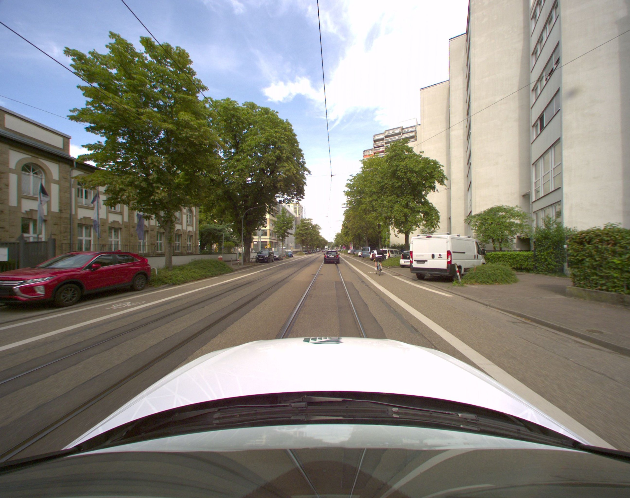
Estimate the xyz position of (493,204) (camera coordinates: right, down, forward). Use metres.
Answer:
(15.45, -3.79, 20.89)

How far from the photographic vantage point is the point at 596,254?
642cm

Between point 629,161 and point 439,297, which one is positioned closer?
point 439,297

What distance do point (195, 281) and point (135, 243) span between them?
48.9 feet

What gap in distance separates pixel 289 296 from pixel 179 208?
9924 mm

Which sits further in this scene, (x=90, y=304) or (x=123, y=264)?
(x=123, y=264)

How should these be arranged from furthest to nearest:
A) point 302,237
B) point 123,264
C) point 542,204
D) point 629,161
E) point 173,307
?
1. point 302,237
2. point 542,204
3. point 629,161
4. point 123,264
5. point 173,307

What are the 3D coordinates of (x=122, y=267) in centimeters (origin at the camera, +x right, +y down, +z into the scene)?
(-751, 76, 897)

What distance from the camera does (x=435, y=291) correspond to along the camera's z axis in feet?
29.4

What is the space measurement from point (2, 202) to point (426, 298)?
22.7 m

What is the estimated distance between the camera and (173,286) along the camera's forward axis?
11.2 meters

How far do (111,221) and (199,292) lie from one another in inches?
718

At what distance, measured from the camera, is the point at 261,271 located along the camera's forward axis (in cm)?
1771

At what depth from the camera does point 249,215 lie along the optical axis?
23822mm

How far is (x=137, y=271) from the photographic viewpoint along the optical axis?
966cm

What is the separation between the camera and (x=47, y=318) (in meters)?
5.74

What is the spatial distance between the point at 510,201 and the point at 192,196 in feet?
82.7

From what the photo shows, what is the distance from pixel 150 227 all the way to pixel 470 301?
28643mm

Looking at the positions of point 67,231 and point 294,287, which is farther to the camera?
point 67,231

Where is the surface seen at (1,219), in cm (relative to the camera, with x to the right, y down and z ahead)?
(-1806, -154, 1338)

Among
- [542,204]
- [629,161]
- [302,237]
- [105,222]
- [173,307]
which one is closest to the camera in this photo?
[173,307]

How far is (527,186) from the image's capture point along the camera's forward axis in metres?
19.8

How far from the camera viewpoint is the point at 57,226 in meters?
16.2
